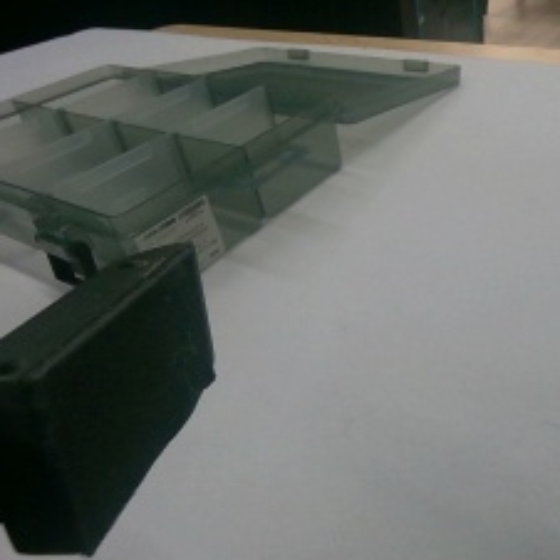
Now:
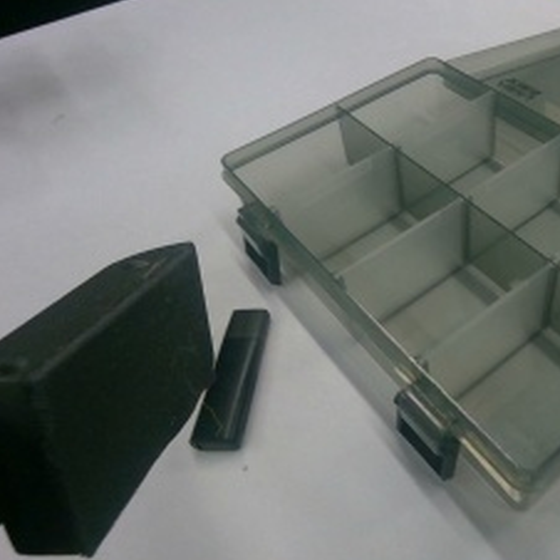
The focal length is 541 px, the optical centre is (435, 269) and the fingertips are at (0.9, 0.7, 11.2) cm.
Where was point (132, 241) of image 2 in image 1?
out of view
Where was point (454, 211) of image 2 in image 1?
[103, 129]
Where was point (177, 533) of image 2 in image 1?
out of view
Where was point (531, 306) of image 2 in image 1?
[173, 169]
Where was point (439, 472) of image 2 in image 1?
[74, 278]
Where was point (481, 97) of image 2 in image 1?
[138, 77]
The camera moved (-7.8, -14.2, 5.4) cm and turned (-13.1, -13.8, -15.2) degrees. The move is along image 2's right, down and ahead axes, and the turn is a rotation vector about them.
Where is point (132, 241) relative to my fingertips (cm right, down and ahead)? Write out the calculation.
Same point in image 1: out of view, so can't triangulate
Estimated depth ≈ 27.2 cm
Right of the camera = (x − centre x) × depth / focal length = (132 − 435) × 27.2 / 541 = -15.2 cm
Down from the camera = (y − centre y) × depth / focal length = (241 − 269) × 27.2 / 541 = -1.4 cm
From the fingertips = (right, down, depth) − fingertips = (-15.2, -1.4, 27.2) − (0.9, 0.7, 11.2) = (-16.1, -2.1, 16.0) cm
Between the fingers? no
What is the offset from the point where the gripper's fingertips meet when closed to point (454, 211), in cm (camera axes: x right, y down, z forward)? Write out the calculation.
Same point in image 1: (103, 129)
Lens distortion: small
With the camera's turn undone = (103, 129) rotated by (13.1, 13.8, 15.2) degrees = (300, -58)
Shift in y = -58 − 211 = -269 px
Pixels from centre = -58 − 269 = -327 px
Depth = (focal length × move down − pixels from centre × move ahead) / shift = (541 × (-14.2) − (-327) × 5.4) / (-269) = (-7682.2 − (-1765.8)) / (-269) = -5916.4 / (-269) = 22.0 cm
Right of the camera = (x − centre x) × depth / focal length = (454 − 435) × 22.0 / 541 = 0.8 cm
Down from the camera = (y − centre y) × depth / focal length = (211 − 269) × 22.0 / 541 = -2.4 cm
From the fingertips = (right, down, depth) − fingertips = (0.8, -2.4, 22.0) − (0.9, 0.7, 11.2) = (-0.1, -3.1, 10.8) cm
Between the fingers? no
